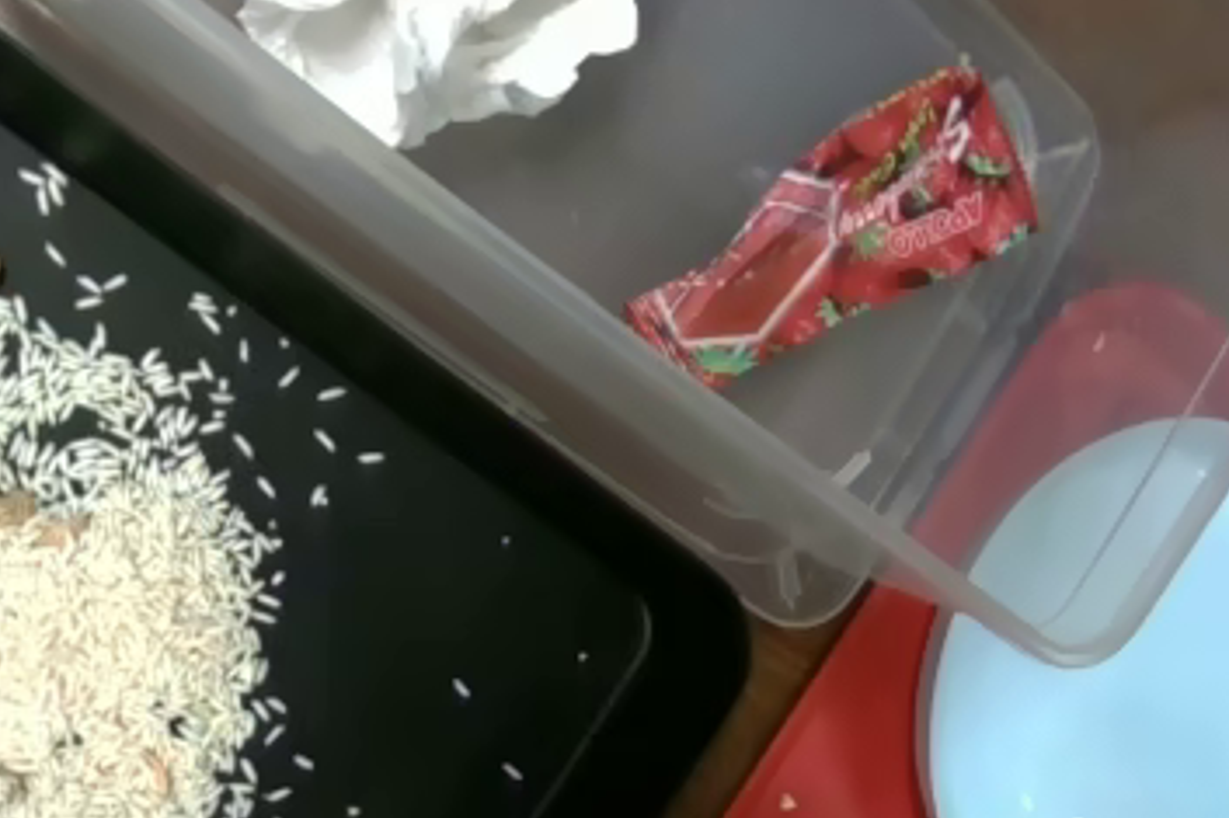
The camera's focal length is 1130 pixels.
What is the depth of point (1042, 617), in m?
0.249
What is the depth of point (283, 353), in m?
0.292
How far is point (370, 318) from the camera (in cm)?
27.0
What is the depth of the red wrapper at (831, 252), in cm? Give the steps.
Physical size ≈ 4.2 cm
Edge pixels: (791, 173), (860, 310)
Size in pixels = sqrt((860 - 791)^2 + (310 - 173)^2) = 153 px
Distance = focal length * physical size / size in pixels = 1130 * 4.2 / 153 = 31.0 cm
